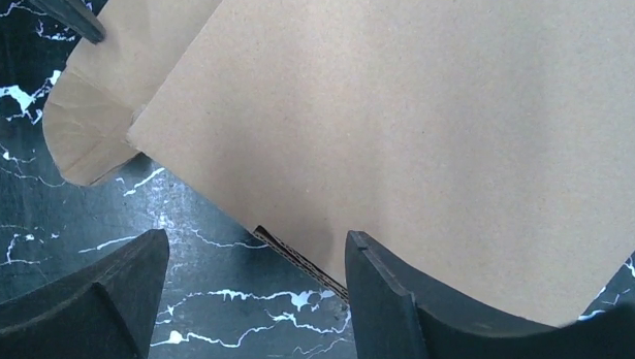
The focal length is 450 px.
**Question:** What distance is the spot at (357,15) from the camera at in millimetres? Tell me briefly.
**Answer:** In camera coordinates, the spot at (357,15) has a depth of 165 mm.

**Question:** camera to the spot at (270,167) distance pls
Use millimetres. Tell me briefly.
**Answer:** The distance between the lens and the spot at (270,167) is 166 mm.

**Question:** Distance from the spot at (440,332) to the spot at (53,248) in millimetres? Tell me briefly.
**Answer:** Between the spot at (53,248) and the spot at (440,332), the distance is 222 mm.

**Question:** Please give distance of the spot at (270,167) from the spot at (205,65). Use millimetres. Tell me briefly.
**Answer:** The 3D distance between the spot at (270,167) and the spot at (205,65) comes to 44 mm.

**Question:** Find the real distance, not the image one, between the spot at (357,15) and the spot at (19,317). Use millimetres. Tell me briefly.
**Answer:** A string stretched from the spot at (357,15) to the spot at (19,317) would measure 141 mm.

